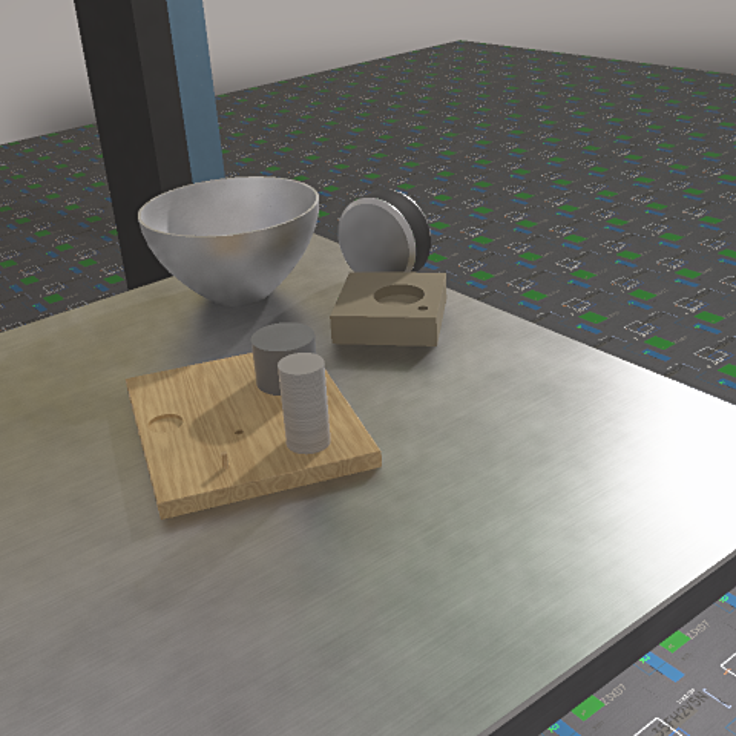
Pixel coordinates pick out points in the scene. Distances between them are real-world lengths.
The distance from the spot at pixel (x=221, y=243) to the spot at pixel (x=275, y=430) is 20 centimeters.
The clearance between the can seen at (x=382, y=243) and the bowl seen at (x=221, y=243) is 2 centimeters.
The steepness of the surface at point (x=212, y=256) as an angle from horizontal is 74 deg.
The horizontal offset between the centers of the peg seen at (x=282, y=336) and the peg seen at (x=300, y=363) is 9 centimeters.
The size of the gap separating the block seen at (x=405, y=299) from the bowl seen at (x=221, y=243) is 4 centimeters.
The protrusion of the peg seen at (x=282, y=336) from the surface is 4 centimeters.
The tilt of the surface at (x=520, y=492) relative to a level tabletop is 0 deg.
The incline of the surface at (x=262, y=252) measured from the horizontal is 73 deg.
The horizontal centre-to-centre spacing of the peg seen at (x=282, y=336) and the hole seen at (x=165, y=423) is 10 centimeters.
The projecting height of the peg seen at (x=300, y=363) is 6 centimeters.
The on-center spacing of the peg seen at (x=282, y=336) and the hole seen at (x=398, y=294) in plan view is 14 centimeters.
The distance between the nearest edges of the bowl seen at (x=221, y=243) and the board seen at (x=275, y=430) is 9 centimeters.
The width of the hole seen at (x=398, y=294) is 4 centimeters.
